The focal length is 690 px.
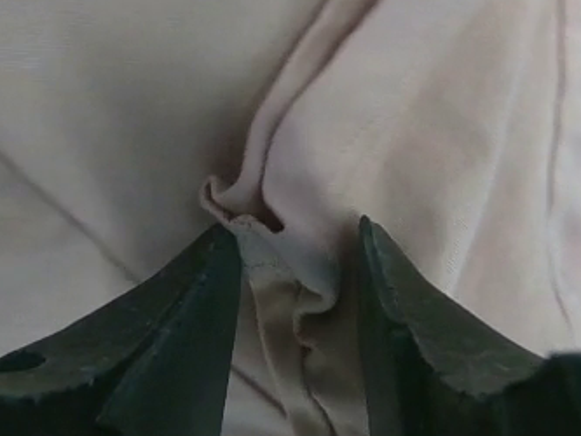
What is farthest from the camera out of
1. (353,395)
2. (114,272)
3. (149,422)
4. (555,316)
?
(555,316)

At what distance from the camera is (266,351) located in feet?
0.525

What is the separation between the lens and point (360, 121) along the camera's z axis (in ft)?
0.464

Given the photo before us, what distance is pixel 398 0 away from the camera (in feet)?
0.422

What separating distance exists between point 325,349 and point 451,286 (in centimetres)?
3.5

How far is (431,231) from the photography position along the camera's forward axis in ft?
0.514

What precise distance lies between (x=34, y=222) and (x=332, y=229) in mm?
60

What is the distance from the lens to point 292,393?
0.164m

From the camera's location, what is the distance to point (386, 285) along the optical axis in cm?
10.4

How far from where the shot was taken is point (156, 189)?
136mm

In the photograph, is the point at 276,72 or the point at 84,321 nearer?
the point at 84,321

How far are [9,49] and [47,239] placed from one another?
0.038 meters

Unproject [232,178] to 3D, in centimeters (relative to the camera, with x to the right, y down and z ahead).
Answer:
(-1.2, -0.8, 14.2)

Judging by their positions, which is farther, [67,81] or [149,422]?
[67,81]

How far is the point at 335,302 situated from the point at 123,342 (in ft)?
0.251

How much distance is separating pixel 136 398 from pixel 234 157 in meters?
0.072

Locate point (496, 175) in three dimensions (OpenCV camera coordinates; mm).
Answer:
(48, -10, 159)

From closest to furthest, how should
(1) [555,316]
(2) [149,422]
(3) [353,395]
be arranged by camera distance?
(2) [149,422] < (3) [353,395] < (1) [555,316]

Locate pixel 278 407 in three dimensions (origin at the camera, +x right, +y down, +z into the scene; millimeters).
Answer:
(-3, 46, 174)

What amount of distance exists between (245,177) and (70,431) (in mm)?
85

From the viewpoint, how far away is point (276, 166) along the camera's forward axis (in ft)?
0.452

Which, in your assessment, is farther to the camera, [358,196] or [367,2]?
[358,196]

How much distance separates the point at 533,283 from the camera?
18.3cm
